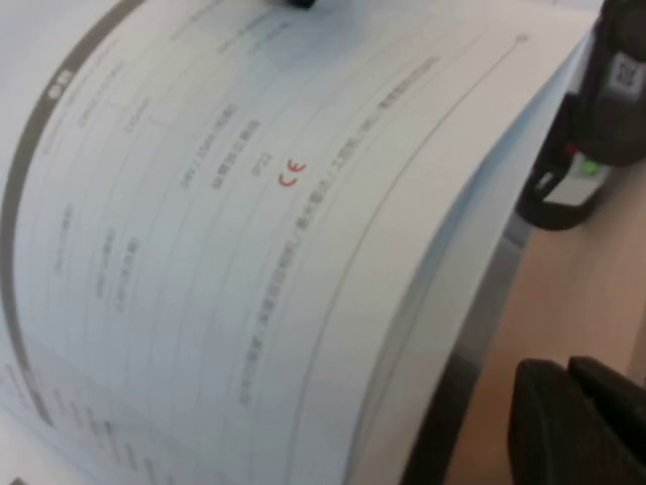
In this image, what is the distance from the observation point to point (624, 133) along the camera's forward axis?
0.528 ft

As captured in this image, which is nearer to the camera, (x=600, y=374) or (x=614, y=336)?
(x=600, y=374)

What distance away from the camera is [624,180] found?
0.526 ft

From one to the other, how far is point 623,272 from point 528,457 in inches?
2.82

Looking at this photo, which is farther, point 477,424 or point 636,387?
point 477,424

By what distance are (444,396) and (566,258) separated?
48mm

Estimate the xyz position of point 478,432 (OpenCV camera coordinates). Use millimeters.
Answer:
(40, 46, 155)

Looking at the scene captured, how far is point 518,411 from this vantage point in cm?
11.0

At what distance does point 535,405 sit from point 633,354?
2.51 inches

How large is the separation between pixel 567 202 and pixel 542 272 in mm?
20

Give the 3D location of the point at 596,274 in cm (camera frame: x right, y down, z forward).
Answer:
(7.0, 0.6, 15.6)

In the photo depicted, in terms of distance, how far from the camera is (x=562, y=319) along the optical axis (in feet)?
0.512

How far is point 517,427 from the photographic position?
0.111m

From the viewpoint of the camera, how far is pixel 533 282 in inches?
6.35

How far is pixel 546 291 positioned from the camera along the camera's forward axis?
0.524 ft

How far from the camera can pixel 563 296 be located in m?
0.158

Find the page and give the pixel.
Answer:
[253,232]
